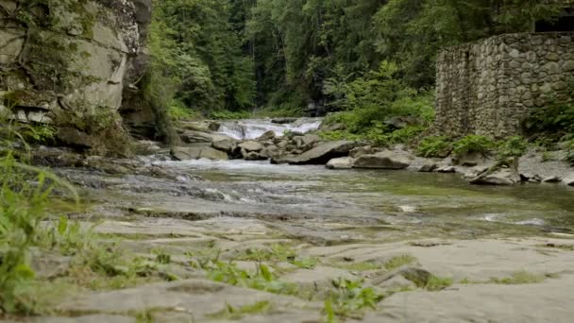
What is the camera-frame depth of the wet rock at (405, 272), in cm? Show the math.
Edges: (375, 279), (429, 280)
Real size across the view ≈ 27.4 cm
Size in pixels = √((429 − 375)² + (280 − 279)²) = 54 px
Focal length ≈ 590 px
Distance from the camera = focal length × real size ÷ size in pixels = 590 × 27.4 ÷ 54 = 299.4 cm
